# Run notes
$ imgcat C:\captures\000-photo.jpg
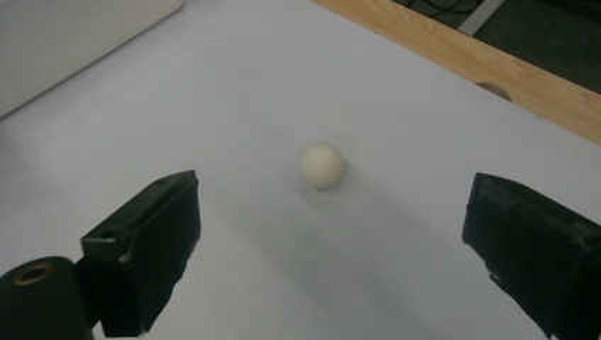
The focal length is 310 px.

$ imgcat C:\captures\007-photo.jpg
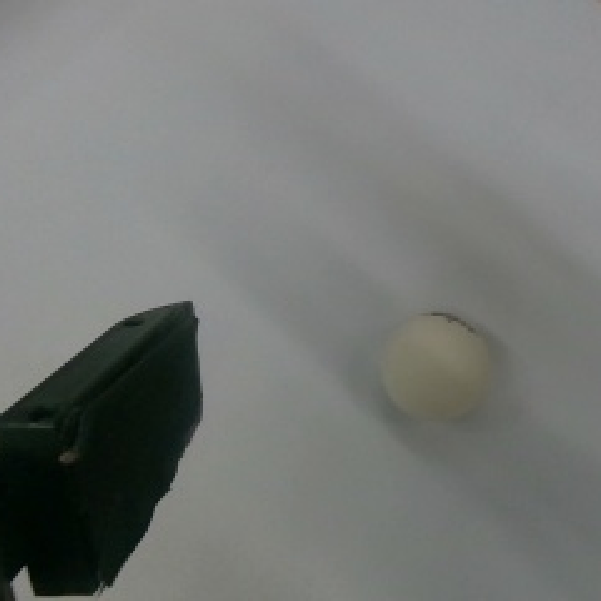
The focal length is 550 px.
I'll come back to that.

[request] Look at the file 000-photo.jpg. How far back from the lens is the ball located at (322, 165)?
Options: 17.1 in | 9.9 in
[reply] 9.9 in
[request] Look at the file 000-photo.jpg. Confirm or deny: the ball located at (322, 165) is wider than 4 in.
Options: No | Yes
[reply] No
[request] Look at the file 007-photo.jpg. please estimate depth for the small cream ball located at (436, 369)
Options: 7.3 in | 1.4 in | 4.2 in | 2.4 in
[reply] 7.3 in
